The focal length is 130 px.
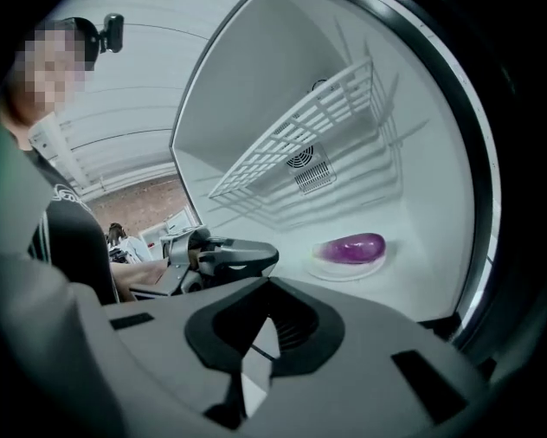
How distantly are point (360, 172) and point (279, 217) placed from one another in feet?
0.858

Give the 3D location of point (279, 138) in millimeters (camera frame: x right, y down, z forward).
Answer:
(10, -117, 174)

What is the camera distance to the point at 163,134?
1.671m

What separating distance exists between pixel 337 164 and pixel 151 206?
10.430 feet

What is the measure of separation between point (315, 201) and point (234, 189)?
0.220 meters

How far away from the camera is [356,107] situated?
5.90 inches

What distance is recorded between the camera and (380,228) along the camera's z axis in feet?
0.821

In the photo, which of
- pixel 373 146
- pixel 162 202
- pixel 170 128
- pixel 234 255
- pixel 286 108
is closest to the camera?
pixel 234 255

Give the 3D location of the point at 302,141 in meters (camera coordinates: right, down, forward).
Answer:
(0.057, -0.150, 0.229)

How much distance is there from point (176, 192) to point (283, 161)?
3.100 meters

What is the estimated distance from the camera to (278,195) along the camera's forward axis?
1.287 ft

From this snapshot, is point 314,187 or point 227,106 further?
point 314,187

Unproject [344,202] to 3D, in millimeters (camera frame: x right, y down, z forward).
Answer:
(170, -40, 289)

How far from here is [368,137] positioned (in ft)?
0.677

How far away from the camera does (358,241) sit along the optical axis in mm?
197

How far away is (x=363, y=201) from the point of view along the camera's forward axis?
26.1 cm

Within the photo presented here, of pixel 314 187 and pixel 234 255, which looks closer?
pixel 234 255

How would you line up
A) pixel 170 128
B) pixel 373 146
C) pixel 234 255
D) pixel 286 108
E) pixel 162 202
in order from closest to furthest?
pixel 234 255 < pixel 373 146 < pixel 286 108 < pixel 170 128 < pixel 162 202

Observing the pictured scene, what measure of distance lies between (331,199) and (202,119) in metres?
0.353

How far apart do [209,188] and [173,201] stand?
2918 mm

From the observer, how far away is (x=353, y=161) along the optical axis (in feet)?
0.802

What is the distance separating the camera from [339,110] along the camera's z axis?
0.491 feet

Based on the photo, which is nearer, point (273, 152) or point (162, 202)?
point (273, 152)
